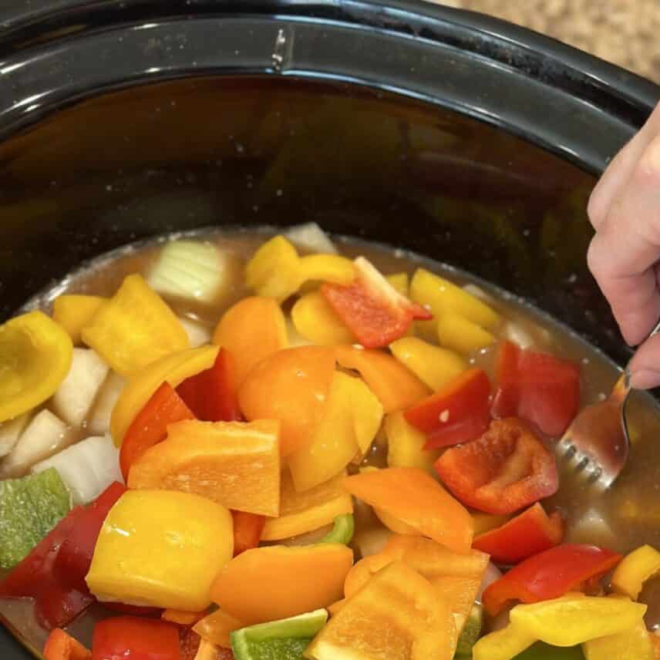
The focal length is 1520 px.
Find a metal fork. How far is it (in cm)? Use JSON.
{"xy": [606, 417], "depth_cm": 58.9}
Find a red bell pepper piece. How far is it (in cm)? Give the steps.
Location: (549, 574)
Opposite edges: (483, 600), (620, 554)
Span in the image = √((620 − 483)² + (600 − 554)²) = 145 px
Real span ≈ 5.0 cm
Depth = focal length × real span / span in the image = 1520 × 5.0 / 145 = 52.4 cm
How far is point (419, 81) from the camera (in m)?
0.578
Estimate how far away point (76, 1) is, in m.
0.556
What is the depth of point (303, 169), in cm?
62.6
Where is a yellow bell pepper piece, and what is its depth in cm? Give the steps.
Location: (557, 624)
Opposite edges: (473, 647), (643, 604)
Span in the image = √((643 − 473)² + (647 − 604)²) = 175 px
Real span ≈ 5.7 cm
Depth = focal length × real span / span in the image = 1520 × 5.7 / 175 = 49.5 cm
